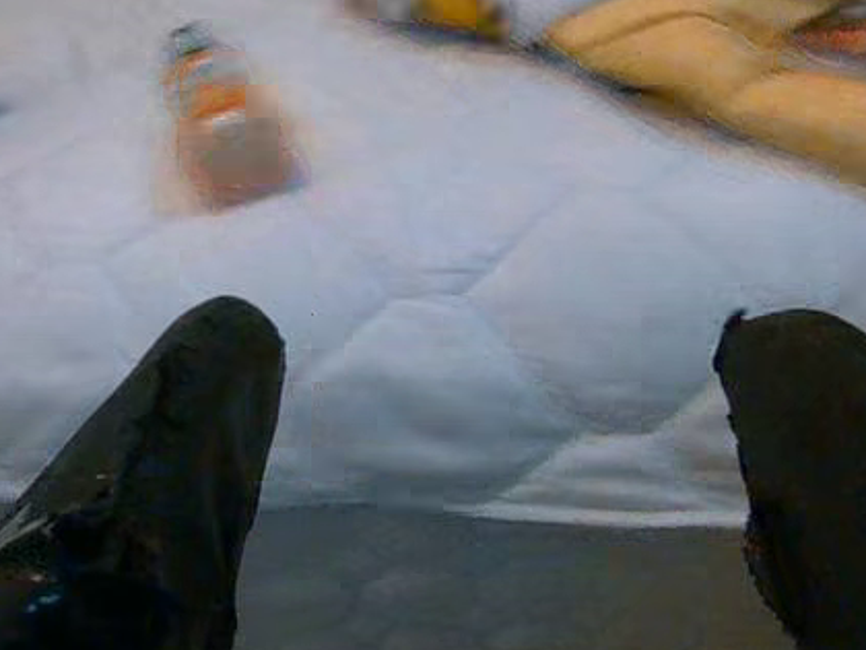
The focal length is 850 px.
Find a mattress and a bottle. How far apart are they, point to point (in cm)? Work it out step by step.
Mattress: pixel (500, 273), depth: about 42.3 cm
Bottle: pixel (234, 157), depth: about 44.6 cm
Difference in the image plane: about 15.1 cm
Depth difference = 44.6 - 42.3 = 2.3 cm
Distance = sqrt(difference in the image plane^2 + depth difference^2) = sqrt(15.1^2 + 2.3^2) = 15.3 cm
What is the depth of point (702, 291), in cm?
40.9
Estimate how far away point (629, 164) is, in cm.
45.6
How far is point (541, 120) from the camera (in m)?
0.496
